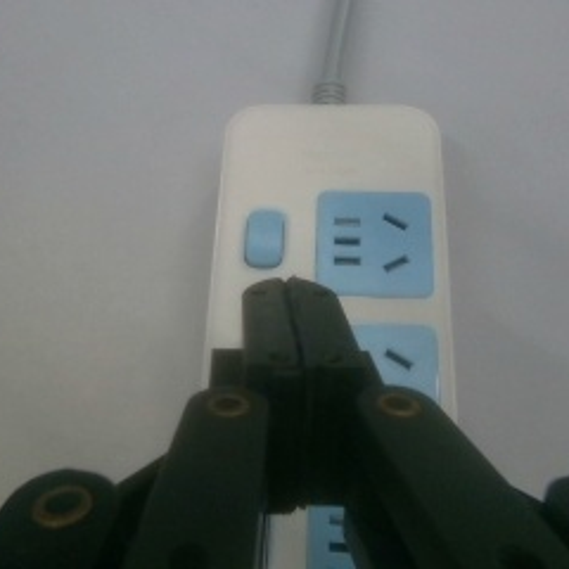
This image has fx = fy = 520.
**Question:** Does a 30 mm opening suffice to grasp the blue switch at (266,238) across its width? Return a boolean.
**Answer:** True

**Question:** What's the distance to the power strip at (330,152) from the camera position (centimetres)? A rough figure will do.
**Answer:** 17 cm

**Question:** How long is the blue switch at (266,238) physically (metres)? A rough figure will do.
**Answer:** 0.02 m

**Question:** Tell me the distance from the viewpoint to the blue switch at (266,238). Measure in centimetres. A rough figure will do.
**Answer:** 16 cm

